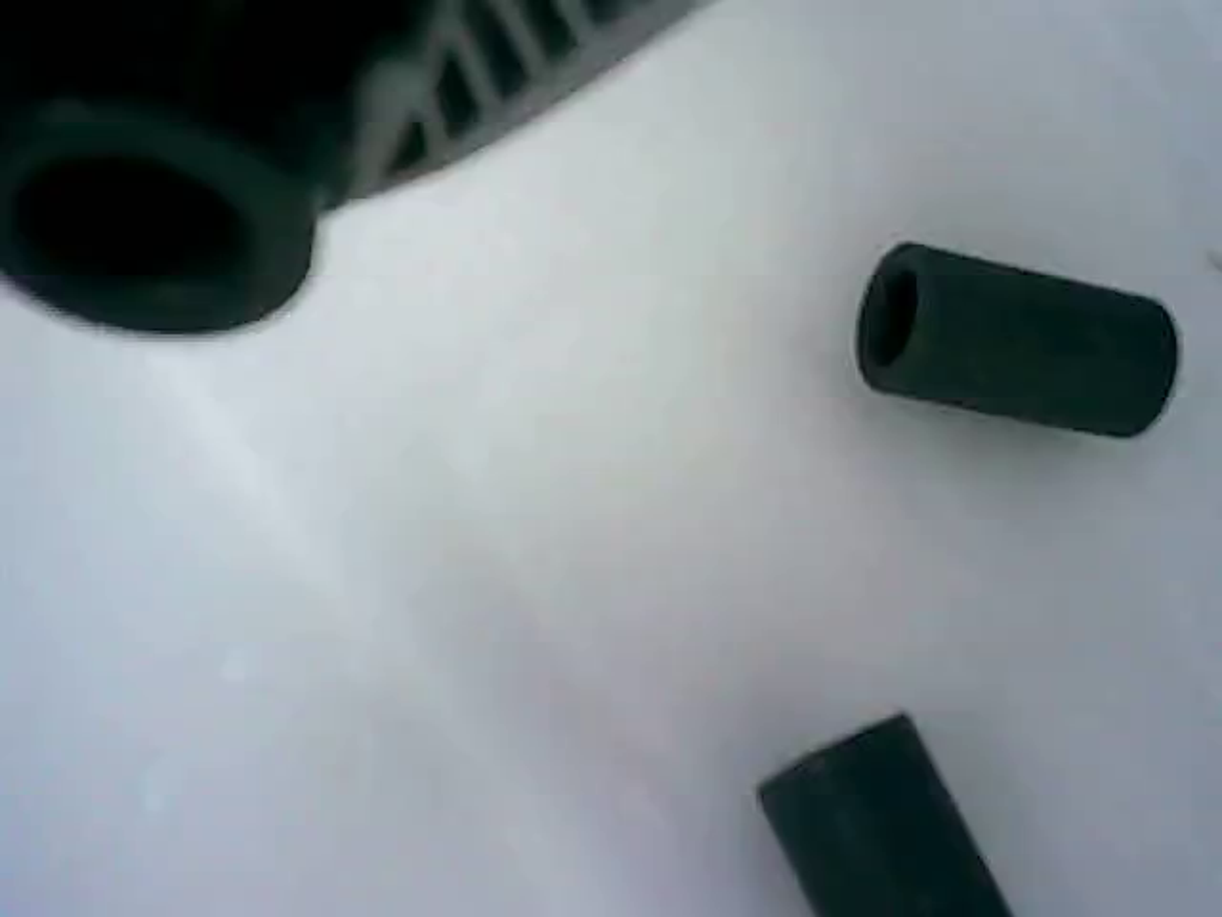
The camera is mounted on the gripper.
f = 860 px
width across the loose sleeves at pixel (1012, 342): 1.9 cm
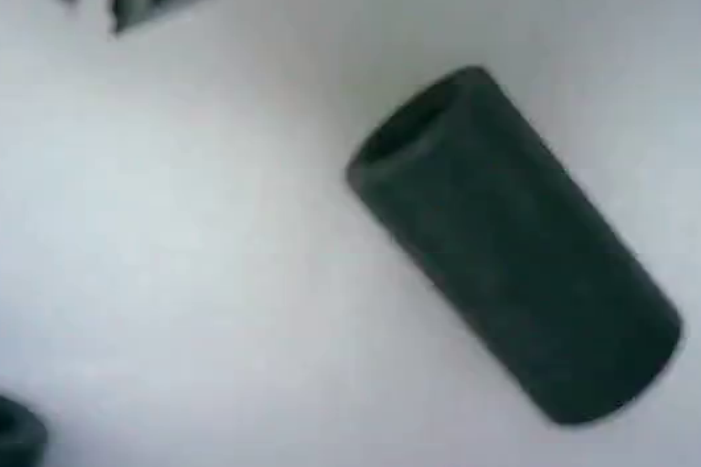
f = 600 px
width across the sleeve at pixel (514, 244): 1.9 cm
